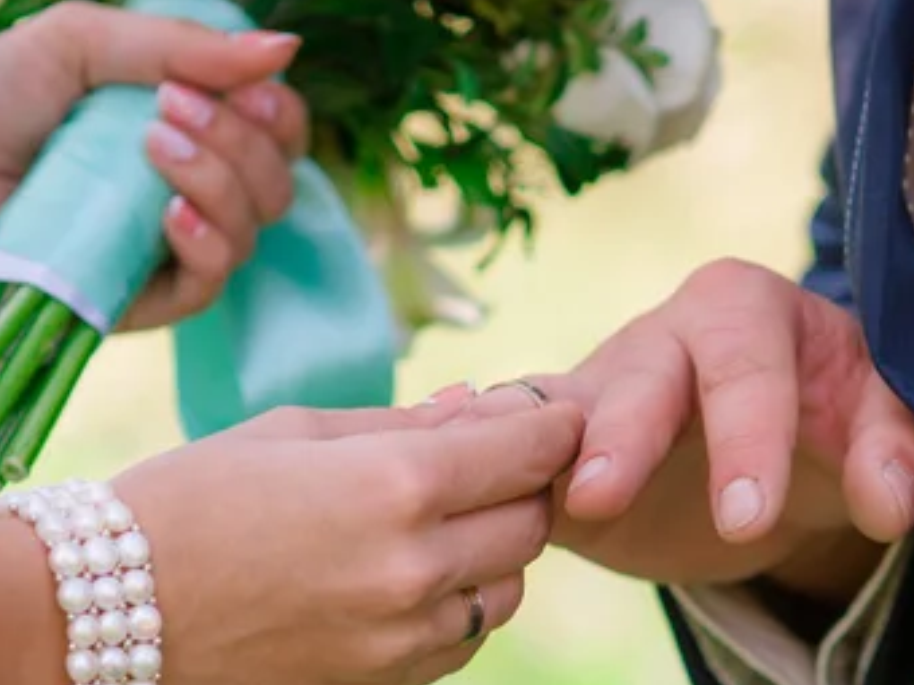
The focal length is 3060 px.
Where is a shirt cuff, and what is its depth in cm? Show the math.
Position in the image: (791, 664)
Endpoints: (713, 675), (883, 635)
Apparent size = sqrt((883 - 713)^2 + (675 - 635)^2) = 175 px
True size ≈ 4.4 cm
Depth = focal length * true size / apparent size = 3060 * 4.4 / 175 = 76.9 cm
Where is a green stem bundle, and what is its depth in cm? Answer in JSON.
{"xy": [12, 401], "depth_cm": 75.7}
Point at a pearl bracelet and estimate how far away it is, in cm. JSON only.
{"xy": [92, 643], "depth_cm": 64.3}
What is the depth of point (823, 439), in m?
0.730
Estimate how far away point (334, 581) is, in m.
0.670
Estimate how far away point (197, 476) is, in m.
0.662
